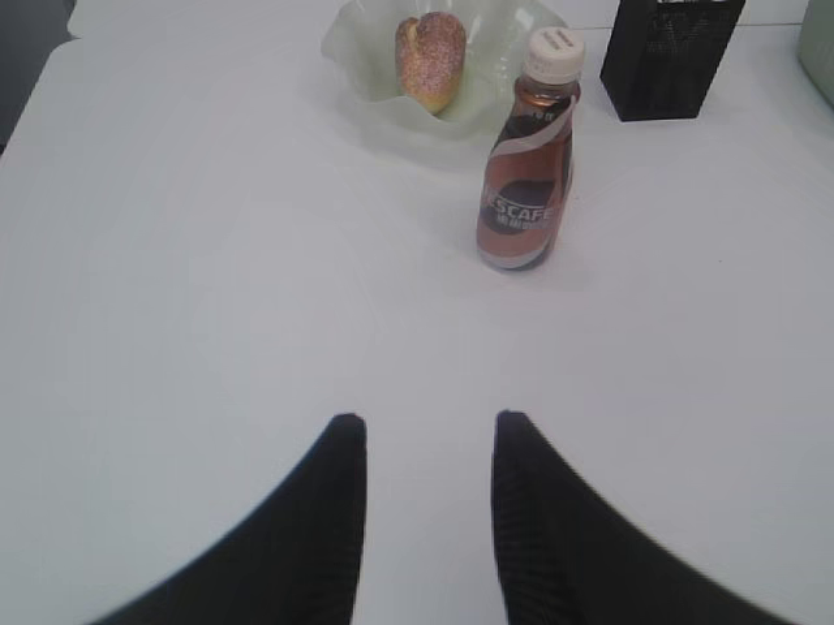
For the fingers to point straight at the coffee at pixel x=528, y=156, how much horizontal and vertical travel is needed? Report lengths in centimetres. right: 6.3, up: 0.9
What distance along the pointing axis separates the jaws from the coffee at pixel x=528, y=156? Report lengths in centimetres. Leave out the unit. 29.1
